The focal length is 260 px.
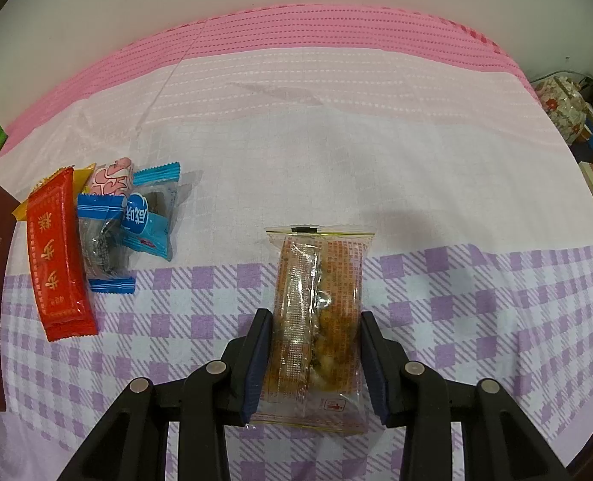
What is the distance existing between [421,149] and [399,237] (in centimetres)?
8.0

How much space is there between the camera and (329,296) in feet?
0.347

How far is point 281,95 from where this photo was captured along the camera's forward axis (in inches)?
7.88

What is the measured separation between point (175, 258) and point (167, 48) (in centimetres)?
32.5

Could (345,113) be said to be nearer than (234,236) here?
No

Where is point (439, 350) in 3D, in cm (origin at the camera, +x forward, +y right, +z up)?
(12.0, 7.7, -6.0)

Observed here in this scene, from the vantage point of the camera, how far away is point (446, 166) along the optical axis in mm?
169

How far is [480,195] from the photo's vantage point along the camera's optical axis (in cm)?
16.0

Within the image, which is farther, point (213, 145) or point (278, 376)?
point (213, 145)

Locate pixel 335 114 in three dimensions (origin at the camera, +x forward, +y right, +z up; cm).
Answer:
(18.9, 2.9, 9.9)

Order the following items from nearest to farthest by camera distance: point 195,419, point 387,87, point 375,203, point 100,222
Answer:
point 195,419
point 100,222
point 375,203
point 387,87

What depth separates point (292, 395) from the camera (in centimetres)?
9.3

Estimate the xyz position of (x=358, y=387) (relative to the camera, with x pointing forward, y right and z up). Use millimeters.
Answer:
(95, 25, -61)

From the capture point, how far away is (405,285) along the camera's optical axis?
0.443 feet

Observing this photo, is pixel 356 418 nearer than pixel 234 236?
Yes

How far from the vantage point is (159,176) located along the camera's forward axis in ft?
0.472

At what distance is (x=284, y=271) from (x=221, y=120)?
14.5 centimetres

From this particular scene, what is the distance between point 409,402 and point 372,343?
2.8 cm

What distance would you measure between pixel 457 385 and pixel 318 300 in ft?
0.207

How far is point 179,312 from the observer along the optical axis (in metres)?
0.133

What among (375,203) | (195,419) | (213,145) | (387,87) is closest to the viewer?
(195,419)

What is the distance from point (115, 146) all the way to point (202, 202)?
126 mm

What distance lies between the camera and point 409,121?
188 millimetres
